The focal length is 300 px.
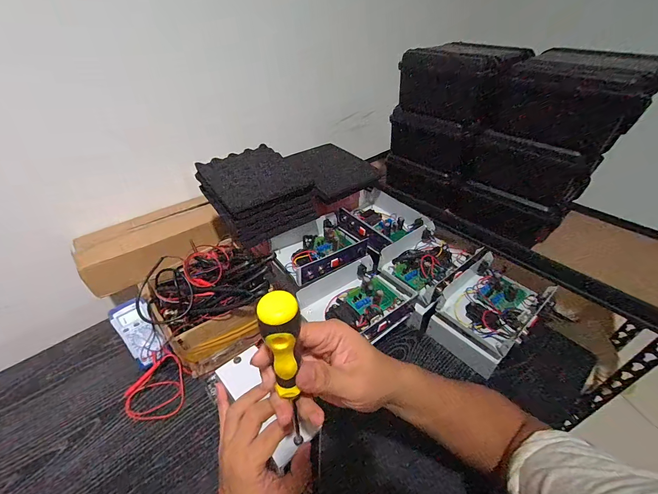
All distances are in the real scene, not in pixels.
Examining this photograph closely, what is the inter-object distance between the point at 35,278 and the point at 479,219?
140.8cm

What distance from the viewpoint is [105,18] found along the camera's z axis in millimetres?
699

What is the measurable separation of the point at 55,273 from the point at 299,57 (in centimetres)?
111.3

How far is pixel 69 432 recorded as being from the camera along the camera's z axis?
0.532 m

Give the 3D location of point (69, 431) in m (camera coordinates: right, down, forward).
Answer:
(-0.458, 0.326, 0.532)

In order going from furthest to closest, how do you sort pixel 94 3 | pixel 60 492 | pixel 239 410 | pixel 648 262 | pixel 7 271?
pixel 7 271 → pixel 648 262 → pixel 94 3 → pixel 60 492 → pixel 239 410

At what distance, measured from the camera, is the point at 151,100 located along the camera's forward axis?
80.8cm

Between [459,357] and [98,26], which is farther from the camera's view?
[98,26]

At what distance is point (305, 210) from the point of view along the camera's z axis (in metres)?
0.726

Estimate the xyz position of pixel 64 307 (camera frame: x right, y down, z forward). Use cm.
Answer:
(-93.8, 21.6, 107.2)

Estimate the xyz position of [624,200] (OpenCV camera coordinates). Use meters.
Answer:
(0.678, -0.107, 0.681)

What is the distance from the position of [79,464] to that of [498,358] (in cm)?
73.3

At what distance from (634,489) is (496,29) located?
3.075 ft

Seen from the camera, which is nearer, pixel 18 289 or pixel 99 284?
pixel 99 284

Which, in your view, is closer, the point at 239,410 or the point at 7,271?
the point at 239,410

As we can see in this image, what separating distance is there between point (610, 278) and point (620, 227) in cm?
33.5

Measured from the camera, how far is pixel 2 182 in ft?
3.068

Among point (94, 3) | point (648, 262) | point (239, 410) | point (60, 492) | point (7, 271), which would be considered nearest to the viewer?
point (239, 410)

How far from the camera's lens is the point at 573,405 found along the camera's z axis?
0.789 meters

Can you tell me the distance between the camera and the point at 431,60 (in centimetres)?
69.6

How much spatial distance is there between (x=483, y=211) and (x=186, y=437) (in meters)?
0.791

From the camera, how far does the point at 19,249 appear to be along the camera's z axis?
98.6 cm

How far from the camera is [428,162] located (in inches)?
33.05
